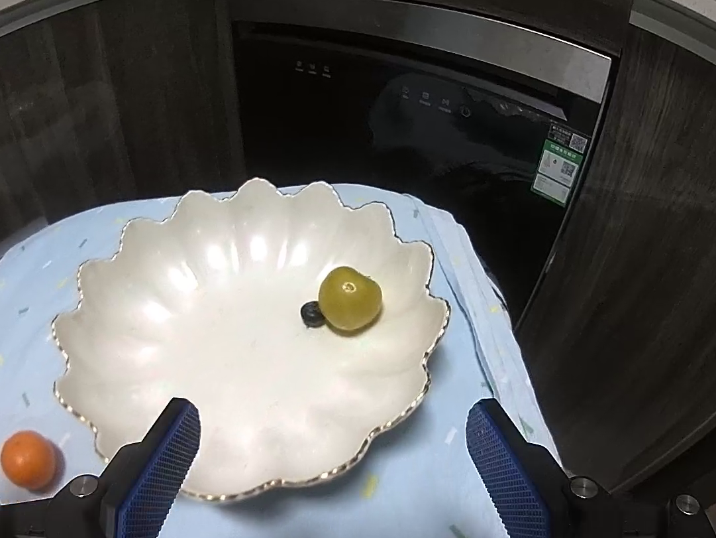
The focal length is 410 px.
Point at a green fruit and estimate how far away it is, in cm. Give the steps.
Location: (350, 298)
Edges: (320, 285), (376, 317)
Apparent span = sqrt((376 - 320)^2 + (317 - 285)^2) = 64 px
Physical span: about 4.8 cm
Depth = focal length * physical span / apparent span = 410 * 4.8 / 64 = 30.8 cm
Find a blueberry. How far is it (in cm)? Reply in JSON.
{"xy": [311, 314], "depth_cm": 32.2}
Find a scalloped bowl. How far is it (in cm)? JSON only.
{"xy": [222, 363], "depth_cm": 30.7}
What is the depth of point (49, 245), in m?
0.417
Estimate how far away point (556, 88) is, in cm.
32.0
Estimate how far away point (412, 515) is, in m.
0.225
